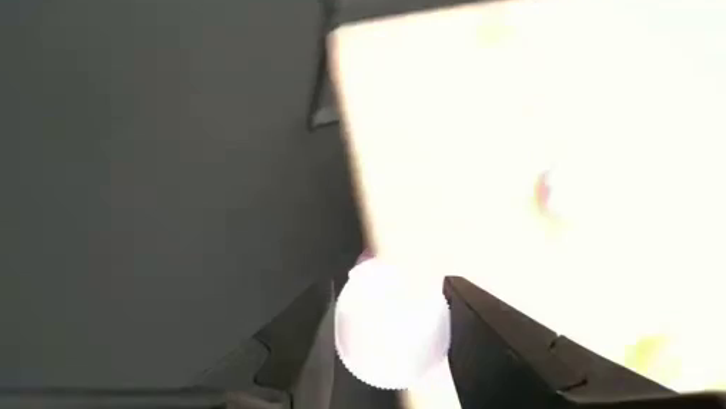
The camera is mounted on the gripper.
Euclidean the white cap near [354, 331]–pixel [482, 364]	0.025 m
farther item, the white cap near [354, 331] vs pixel [608, 272]	pixel [608, 272]
est. distance pixel [100, 81] to pixel [499, 80]	0.268 m
pixel [24, 164] depth from viewpoint	0.300 m
